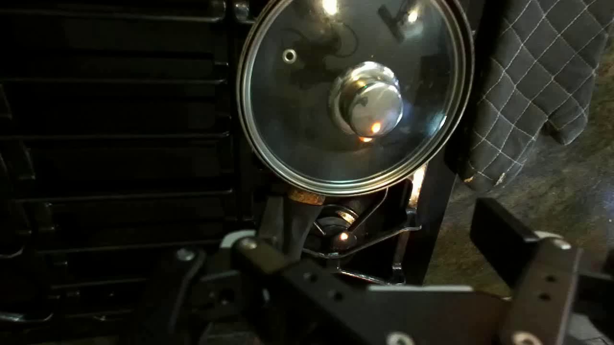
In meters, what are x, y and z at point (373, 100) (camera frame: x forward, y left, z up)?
(0.262, -0.048, 0.055)

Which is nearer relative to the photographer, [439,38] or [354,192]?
[439,38]

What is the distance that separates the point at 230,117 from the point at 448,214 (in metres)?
0.357

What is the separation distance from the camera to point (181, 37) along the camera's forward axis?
317 mm

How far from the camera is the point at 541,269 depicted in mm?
95

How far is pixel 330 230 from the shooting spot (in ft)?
1.483

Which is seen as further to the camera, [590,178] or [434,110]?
[590,178]

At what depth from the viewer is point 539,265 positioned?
0.317 feet

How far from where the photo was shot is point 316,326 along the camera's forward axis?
0.263 feet

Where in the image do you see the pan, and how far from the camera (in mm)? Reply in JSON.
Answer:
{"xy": [307, 197], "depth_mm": 345}

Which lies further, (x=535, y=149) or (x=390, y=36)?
(x=535, y=149)

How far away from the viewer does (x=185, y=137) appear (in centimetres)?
32.8

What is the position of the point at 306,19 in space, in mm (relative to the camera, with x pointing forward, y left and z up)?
(274, 3, 120)

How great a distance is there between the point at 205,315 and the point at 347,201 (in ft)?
1.134

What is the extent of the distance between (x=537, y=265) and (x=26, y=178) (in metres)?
0.420

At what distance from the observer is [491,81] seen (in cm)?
39.0

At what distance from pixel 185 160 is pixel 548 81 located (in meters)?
0.427

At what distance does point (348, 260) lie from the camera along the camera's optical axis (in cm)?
46.9
